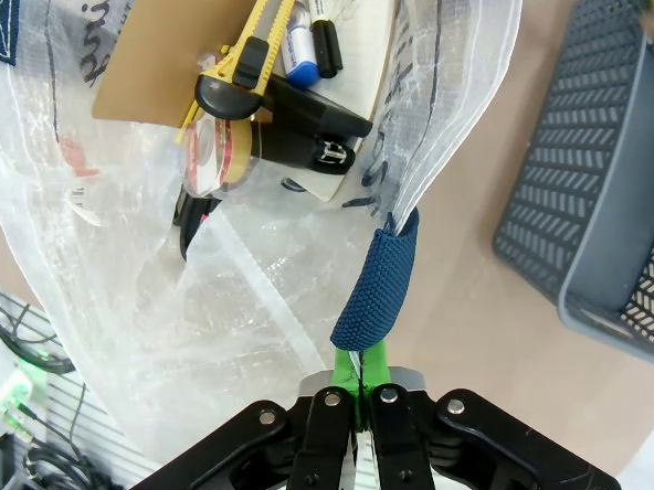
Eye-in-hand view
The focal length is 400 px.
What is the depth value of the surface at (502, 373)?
0.351 m.
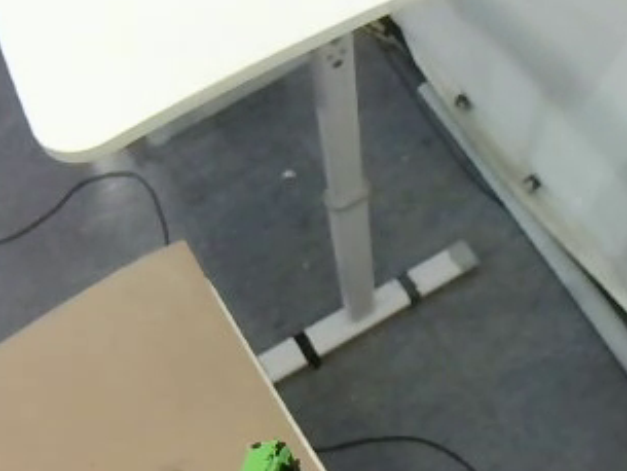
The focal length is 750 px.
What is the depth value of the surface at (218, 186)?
1.548 m.
